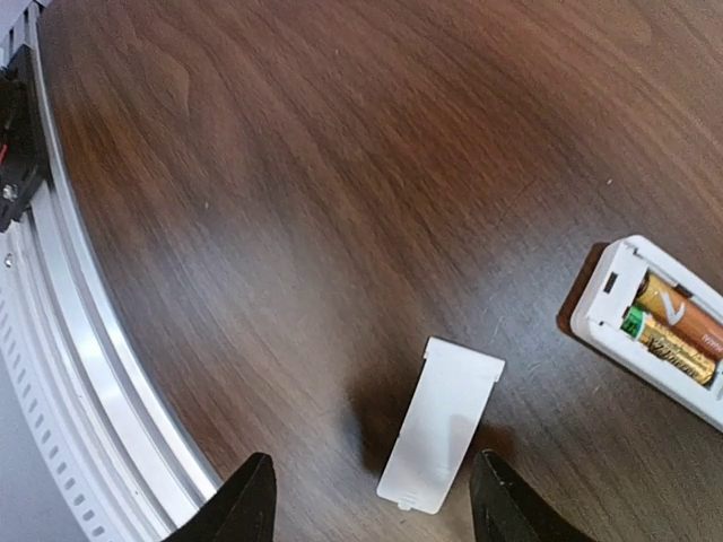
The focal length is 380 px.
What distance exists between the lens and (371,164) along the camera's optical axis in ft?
0.452

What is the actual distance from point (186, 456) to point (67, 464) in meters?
0.106

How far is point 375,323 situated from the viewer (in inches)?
5.18

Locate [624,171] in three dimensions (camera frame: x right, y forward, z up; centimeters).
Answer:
(9.5, 11.7, 3.6)

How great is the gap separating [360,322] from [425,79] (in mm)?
96

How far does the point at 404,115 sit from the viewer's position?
137 millimetres

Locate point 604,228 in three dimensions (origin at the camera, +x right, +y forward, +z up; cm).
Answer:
(8.4, 11.7, 1.4)

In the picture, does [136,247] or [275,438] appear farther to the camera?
[136,247]

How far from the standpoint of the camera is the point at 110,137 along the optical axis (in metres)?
0.174

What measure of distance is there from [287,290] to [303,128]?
6.5 centimetres

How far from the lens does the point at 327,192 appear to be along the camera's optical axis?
14.0 centimetres

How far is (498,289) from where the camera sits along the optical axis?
0.406ft

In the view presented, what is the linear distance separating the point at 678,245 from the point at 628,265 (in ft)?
0.127

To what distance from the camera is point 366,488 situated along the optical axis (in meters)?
0.126

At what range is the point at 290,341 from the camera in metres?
0.138

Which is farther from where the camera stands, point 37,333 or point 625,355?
point 37,333

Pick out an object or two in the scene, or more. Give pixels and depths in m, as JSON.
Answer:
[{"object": "slim white rectangular remote control", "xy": [604, 287], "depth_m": 0.100}, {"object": "ribbed aluminium rail", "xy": [68, 338], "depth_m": 0.166}, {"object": "dark brown wood-grain worktop", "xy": [284, 169], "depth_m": 0.145}]

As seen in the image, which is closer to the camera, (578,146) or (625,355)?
(625,355)
